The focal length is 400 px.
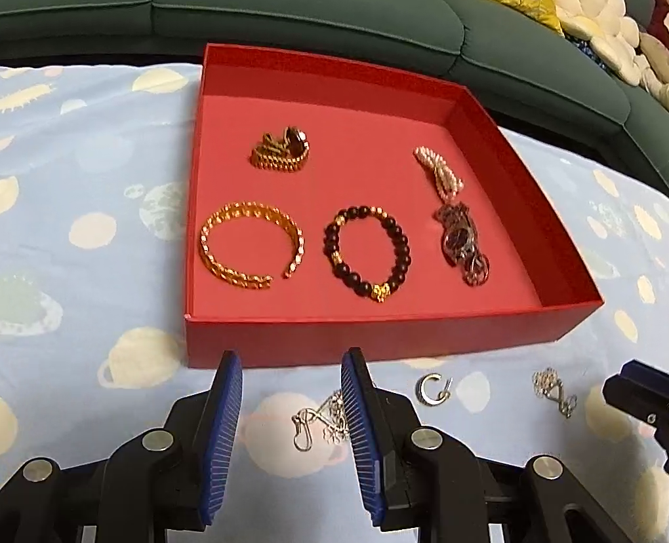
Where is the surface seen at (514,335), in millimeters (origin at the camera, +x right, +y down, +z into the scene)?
(105, 37, 219)

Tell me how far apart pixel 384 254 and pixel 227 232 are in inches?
3.82

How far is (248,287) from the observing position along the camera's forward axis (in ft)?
0.690

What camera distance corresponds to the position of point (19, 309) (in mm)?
163

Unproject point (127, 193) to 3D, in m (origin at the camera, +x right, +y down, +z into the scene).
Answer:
(-0.128, -0.049, 0.226)

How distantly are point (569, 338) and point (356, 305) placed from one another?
0.168m

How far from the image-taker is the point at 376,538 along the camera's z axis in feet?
0.506

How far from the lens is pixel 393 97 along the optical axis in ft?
1.126

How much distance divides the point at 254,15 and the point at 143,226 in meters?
0.690

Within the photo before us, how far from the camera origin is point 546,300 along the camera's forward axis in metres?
0.265

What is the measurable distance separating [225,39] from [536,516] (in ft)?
2.966

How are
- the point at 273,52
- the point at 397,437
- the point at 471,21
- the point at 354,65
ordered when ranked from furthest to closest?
1. the point at 471,21
2. the point at 354,65
3. the point at 273,52
4. the point at 397,437

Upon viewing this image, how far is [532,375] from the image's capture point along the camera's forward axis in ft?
0.760

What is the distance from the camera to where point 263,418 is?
17.4 cm

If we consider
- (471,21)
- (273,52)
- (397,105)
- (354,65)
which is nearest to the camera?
(273,52)

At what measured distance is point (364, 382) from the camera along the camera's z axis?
0.105 meters

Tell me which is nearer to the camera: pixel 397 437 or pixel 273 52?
pixel 397 437

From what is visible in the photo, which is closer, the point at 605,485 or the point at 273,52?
the point at 605,485

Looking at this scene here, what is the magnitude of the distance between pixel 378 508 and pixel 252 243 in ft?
0.588

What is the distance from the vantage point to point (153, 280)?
19.9 centimetres

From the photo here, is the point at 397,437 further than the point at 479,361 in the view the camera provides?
No

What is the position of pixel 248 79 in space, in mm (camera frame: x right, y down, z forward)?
(-68, -158, 302)

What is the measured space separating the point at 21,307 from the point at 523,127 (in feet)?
4.356
